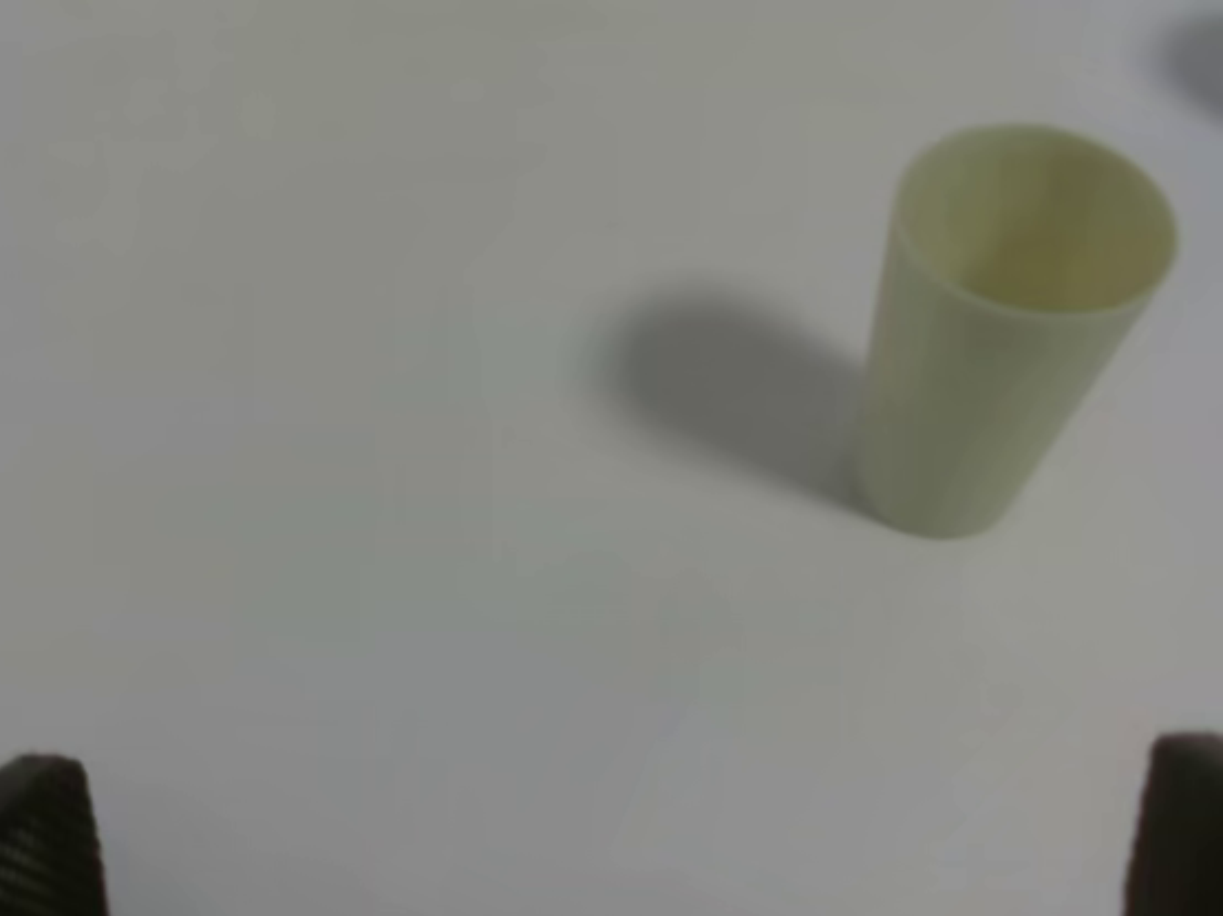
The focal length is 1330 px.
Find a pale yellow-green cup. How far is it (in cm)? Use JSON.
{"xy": [1014, 332], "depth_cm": 30.1}
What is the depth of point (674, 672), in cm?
36.4
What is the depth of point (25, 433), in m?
0.410
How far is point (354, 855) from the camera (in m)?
0.332
